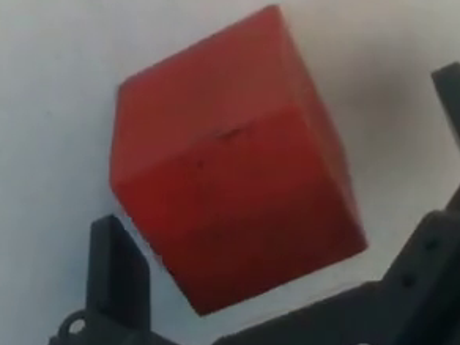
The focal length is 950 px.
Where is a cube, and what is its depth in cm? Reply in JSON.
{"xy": [233, 159], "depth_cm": 22.2}
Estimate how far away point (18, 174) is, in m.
0.28
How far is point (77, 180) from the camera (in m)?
0.29
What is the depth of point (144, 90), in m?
0.25
